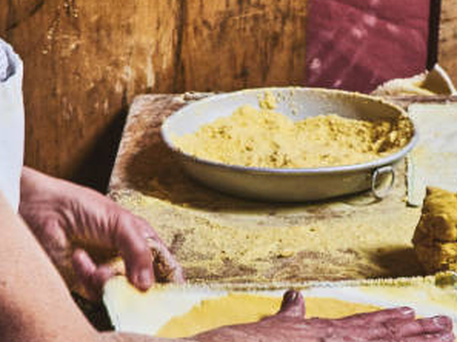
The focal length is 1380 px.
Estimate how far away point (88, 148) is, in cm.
188.5
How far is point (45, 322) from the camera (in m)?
1.02
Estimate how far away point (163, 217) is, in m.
1.56
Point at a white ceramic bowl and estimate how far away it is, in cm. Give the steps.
Position in the image: (290, 177)
Opposite edges: (163, 137), (410, 150)
Apparent size = sqrt((410 - 163)^2 + (150 - 137)^2) = 247 px
Real size ≈ 28.3 cm
Distance from the camera = focal length * real size / apparent size = 1380 * 28.3 / 247 = 158.1 cm
